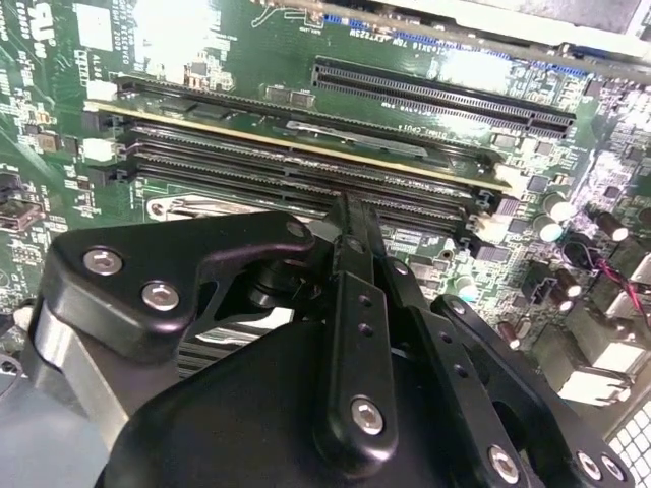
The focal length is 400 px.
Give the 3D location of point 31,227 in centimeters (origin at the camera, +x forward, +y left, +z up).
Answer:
(18.6, 13.7, 0.7)

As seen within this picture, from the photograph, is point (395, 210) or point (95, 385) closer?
point (95, 385)

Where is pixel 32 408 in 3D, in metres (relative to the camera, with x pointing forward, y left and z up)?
(0.215, 0.157, -0.090)

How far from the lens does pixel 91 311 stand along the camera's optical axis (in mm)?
65

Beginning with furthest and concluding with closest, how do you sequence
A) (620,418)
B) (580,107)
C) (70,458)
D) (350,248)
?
(70,458) → (620,418) → (580,107) → (350,248)

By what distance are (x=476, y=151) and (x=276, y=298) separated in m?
0.09

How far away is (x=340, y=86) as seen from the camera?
0.14 m

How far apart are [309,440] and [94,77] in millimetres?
153

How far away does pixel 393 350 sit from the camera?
9.6 centimetres

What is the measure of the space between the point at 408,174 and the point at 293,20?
6.8cm

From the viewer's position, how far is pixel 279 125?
0.436 ft

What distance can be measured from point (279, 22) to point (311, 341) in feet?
0.36

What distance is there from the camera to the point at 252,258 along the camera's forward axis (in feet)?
0.32

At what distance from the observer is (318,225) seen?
0.14 m

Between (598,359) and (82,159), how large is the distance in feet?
0.75

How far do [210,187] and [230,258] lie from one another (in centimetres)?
8.3

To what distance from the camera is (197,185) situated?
167mm

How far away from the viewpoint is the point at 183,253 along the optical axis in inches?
3.22

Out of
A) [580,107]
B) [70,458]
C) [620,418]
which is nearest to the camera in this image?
[580,107]

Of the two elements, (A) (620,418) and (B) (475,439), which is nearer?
(B) (475,439)

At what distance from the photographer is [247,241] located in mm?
96

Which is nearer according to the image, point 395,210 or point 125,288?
point 125,288

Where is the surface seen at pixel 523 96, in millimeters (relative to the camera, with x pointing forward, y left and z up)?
(142, -71, 52)
